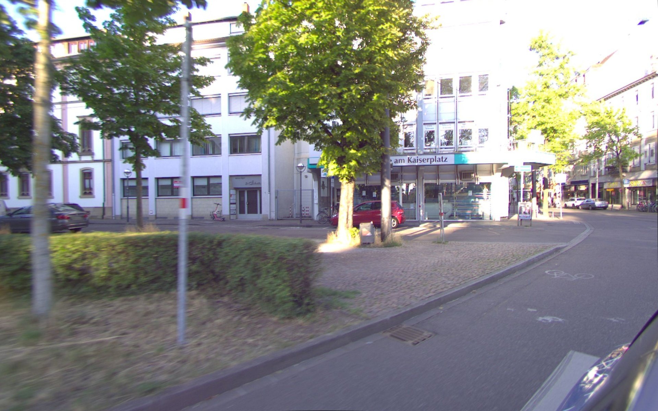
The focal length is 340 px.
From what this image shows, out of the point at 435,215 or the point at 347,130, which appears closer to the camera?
the point at 347,130

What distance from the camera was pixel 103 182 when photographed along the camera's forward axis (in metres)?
27.3

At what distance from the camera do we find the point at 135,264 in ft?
15.6

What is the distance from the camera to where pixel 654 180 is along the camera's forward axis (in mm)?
40148

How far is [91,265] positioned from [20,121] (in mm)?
14385

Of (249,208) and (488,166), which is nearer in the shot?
(488,166)

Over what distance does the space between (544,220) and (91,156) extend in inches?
1308

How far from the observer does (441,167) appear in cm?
2242

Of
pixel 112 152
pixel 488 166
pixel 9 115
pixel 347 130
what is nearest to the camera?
pixel 347 130

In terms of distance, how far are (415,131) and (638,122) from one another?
3265 cm

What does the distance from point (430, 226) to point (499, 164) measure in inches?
269

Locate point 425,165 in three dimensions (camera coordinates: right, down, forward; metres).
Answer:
(5.98, -2.06, 20.26)

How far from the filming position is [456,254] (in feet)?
29.5

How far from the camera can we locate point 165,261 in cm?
486

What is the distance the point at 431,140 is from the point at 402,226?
33.8 ft

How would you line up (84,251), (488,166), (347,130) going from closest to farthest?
(84,251), (347,130), (488,166)

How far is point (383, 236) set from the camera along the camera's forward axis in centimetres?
1116

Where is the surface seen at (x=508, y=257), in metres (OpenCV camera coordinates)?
(4.39, 1.29, 8.13)

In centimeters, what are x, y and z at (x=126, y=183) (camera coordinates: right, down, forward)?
(-1592, -138, 2739)

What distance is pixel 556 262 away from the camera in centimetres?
803

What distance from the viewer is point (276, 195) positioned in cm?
2432

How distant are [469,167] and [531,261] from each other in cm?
1522

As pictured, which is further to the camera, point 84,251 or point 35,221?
point 35,221
